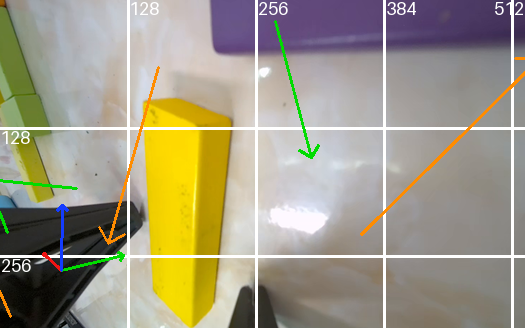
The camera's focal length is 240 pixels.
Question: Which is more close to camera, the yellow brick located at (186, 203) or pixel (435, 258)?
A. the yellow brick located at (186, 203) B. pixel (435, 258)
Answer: B

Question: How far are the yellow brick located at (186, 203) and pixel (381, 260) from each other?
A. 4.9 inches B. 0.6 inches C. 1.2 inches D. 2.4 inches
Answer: D

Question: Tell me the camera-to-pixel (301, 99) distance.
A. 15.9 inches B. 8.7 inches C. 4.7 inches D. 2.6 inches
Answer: D

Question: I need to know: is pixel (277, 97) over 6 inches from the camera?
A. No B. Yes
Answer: A

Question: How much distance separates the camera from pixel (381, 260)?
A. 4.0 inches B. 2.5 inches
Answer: B

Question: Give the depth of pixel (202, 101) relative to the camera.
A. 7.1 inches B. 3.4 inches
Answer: B

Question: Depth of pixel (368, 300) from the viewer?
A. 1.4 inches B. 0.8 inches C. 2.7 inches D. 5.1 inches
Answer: C

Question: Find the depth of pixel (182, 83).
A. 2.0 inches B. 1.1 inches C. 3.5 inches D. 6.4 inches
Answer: C

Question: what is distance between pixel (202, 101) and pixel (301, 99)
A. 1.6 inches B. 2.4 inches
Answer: A

